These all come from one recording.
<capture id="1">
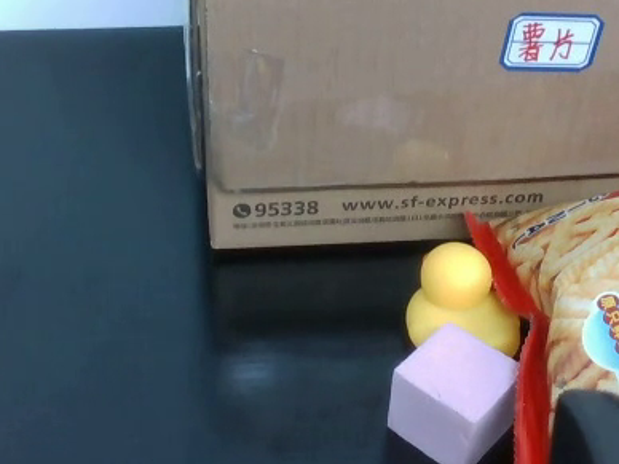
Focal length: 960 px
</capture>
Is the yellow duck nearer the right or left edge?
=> right
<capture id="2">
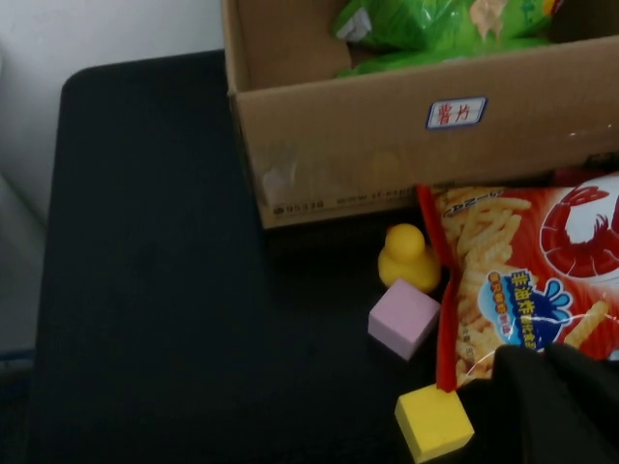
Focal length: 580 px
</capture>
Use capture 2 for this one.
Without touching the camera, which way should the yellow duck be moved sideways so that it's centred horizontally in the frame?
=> left
